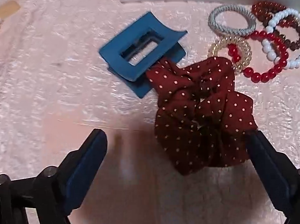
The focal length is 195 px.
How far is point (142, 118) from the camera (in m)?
0.154
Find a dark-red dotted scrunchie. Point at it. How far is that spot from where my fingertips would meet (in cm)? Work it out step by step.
Where the fingertips would meet: pixel (176, 134), depth: about 13.1 cm
Dark-red dotted scrunchie: pixel (201, 110), depth: about 13.1 cm
Ahead = object depth - fingertip depth = 13.1 - 13.1 = 0.0 cm
Right of the fingertips: about 1.7 cm
Down from the fingertips: about -1.7 cm
Distance = sqrt(ahead^2 + right^2 + down^2) = sqrt(0.0^2 + 1.7^2 + (-1.7)^2) = 2.4 cm
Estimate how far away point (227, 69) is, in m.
0.147
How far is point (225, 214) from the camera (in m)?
0.121
